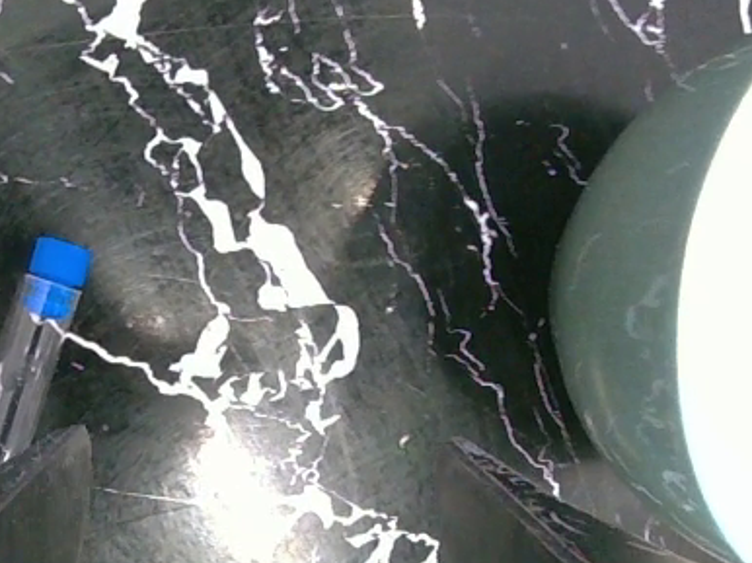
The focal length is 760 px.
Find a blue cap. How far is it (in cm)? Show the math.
Position in the image: (59, 260)
Opposite edges: (34, 254), (88, 270)
Size in the image = √((88 − 34)² + (270 − 254)²) = 56 px
Real size ≈ 1.3 cm
Distance = focal length × real size / size in the image = 760 × 1.3 / 56 = 17.6 cm
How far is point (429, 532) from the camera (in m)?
0.23
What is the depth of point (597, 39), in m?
0.23
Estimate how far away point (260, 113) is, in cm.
19.6
